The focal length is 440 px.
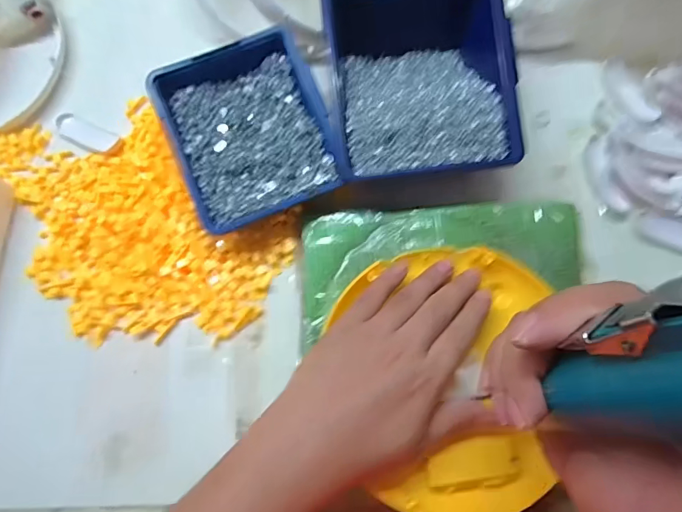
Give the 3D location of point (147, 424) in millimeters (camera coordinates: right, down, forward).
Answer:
(-151, 131, 343)

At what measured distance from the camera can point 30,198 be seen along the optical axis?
1.263ft

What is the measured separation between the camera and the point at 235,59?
36.1 cm

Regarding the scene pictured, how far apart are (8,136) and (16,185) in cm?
5.0

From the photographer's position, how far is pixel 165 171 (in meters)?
0.37

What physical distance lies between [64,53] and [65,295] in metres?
0.23

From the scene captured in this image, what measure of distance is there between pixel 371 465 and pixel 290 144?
0.792ft

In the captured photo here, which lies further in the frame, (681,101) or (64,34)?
(64,34)

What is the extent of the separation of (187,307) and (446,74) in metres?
0.30

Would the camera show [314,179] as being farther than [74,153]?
No

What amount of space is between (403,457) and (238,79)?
31.3 centimetres

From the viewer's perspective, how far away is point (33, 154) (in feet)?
1.32

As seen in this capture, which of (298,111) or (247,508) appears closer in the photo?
(247,508)

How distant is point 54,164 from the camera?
15.52 inches

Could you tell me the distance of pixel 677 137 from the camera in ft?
1.23

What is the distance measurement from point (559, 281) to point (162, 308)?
320 millimetres

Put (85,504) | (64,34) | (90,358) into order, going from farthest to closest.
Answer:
(64,34)
(90,358)
(85,504)

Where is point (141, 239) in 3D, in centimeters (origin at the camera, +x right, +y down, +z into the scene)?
(-16.3, -1.4, 36.1)

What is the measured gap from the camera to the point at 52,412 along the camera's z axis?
0.35 meters

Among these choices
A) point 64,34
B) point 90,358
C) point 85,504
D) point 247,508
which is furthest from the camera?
point 64,34

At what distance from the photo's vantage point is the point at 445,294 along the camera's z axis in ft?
1.01

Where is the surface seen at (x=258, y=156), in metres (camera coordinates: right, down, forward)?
(-0.066, -0.080, 0.355)

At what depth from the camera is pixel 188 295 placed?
0.36m
